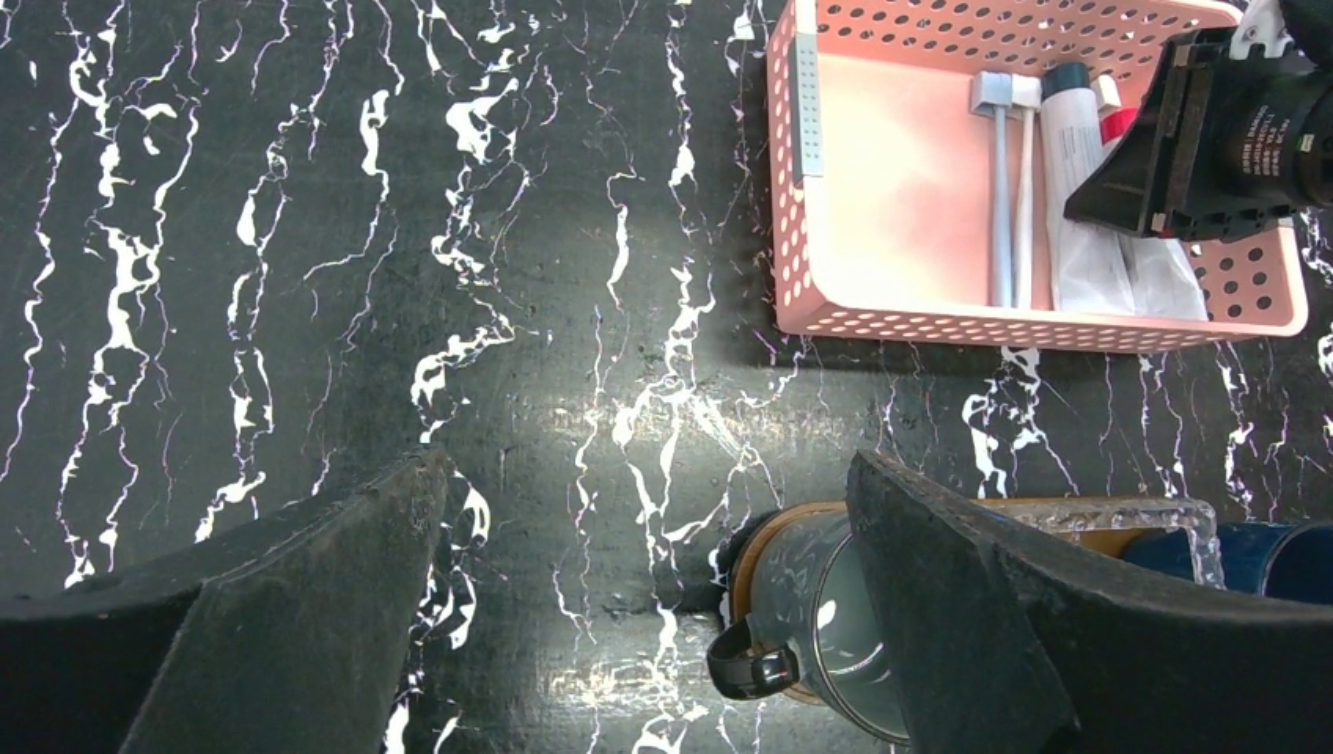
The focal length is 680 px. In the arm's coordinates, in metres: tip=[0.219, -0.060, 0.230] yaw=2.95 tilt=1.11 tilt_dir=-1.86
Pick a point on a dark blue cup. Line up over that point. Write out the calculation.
Dark blue cup: pixel (1256, 542)
Where the gripper would land: (568, 506)
Error right in the image: about 0.310 m
Error up in the image: about -0.018 m
Image right, in the arm's axes = (cos(yaw), sin(yaw)) = (cos(2.95), sin(2.95)) = (-0.982, 0.190)
Image up, in the arm's axes = (-sin(yaw), cos(yaw)) = (-0.190, -0.982)
Move = error right * image right + error up * image up = 0.310 * (-0.982, 0.190) + (-0.018) * (-0.190, -0.982) = (-0.301, 0.077) m
New position = tip + move = (0.219, -0.060) + (-0.301, 0.077) = (-0.082, 0.017) m
Length of the move = sqrt((-0.301)^2 + 0.077^2) = 0.311 m
Already lined up (within 0.02 m)? 0.311 >= 0.02, so no
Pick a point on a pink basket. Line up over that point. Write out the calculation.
Pink basket: pixel (881, 173)
Where the gripper would land: (568, 506)
Error right in the image: about 0.191 m
Error up in the image: about 0.209 m
Image right, in the arm's axes = (cos(yaw), sin(yaw)) = (cos(2.95), sin(2.95)) = (-0.982, 0.190)
Image up, in the arm's axes = (-sin(yaw), cos(yaw)) = (-0.190, -0.982)
Move = error right * image right + error up * image up = 0.191 * (-0.982, 0.190) + 0.209 * (-0.190, -0.982) = (-0.227, -0.169) m
New position = tip + move = (0.219, -0.060) + (-0.227, -0.169) = (-0.008, -0.229) m
Length of the move = sqrt((-0.227)^2 + (-0.169)^2) = 0.283 m
Already lined up (within 0.02 m)? 0.283 >= 0.02, so no
